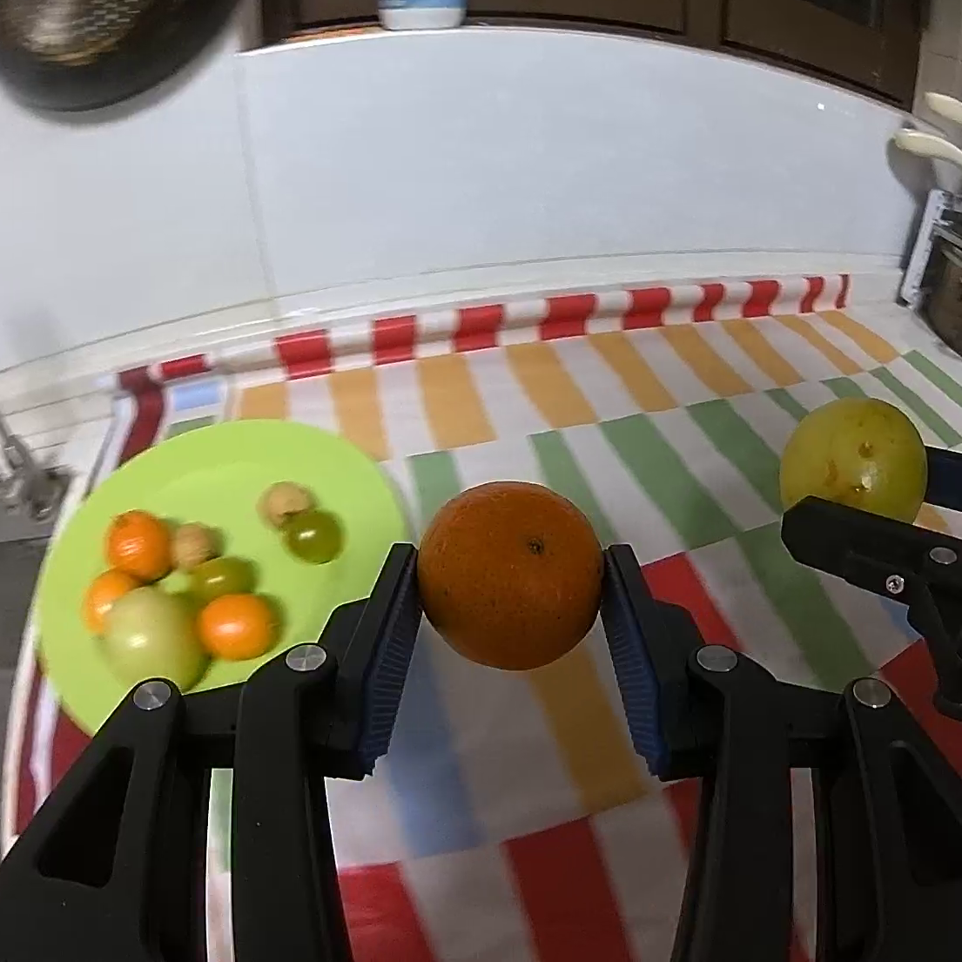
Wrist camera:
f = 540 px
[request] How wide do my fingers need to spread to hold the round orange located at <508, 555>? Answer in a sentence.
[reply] It's about 3.8 cm across.
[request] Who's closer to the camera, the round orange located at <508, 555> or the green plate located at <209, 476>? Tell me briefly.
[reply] The round orange, by the look of it.
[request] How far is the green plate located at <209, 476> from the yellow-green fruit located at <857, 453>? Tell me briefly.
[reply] Approximately 33.1 cm.
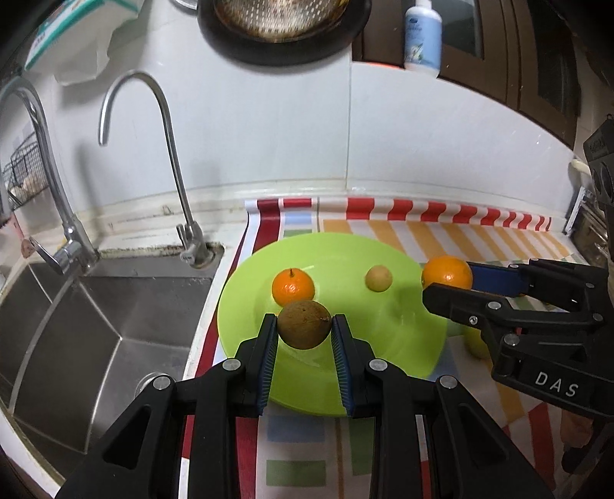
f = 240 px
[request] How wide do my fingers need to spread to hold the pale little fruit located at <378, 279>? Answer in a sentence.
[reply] It's about 2.8 cm across.
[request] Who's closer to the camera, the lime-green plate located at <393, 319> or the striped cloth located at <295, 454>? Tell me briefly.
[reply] The striped cloth, by the look of it.
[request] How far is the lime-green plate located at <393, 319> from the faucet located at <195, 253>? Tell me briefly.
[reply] Approximately 24.9 cm.
